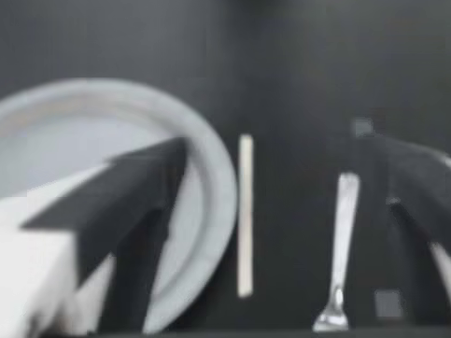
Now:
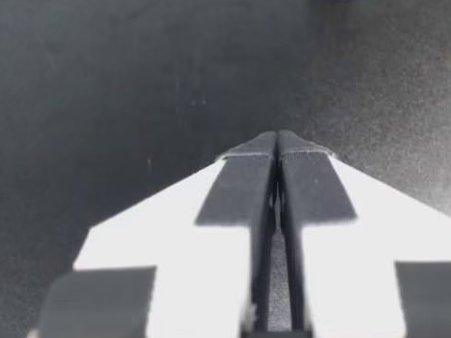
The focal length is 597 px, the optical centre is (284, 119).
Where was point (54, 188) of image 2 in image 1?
out of view
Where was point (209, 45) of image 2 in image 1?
out of view
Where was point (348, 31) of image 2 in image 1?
out of view
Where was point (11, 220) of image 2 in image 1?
out of view
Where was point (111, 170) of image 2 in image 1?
out of view
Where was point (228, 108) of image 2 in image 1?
out of view
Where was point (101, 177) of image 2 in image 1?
out of view
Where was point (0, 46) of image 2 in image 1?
out of view
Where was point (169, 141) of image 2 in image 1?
out of view
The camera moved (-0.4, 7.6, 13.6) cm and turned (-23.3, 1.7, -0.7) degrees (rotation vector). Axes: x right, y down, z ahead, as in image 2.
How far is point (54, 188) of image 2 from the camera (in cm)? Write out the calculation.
In image 1: out of view, so can't triangulate
Depth by eye ≈ 27.5 cm
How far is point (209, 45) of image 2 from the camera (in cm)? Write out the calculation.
In image 1: out of view, so can't triangulate
Depth by eye ≈ 29.7 cm
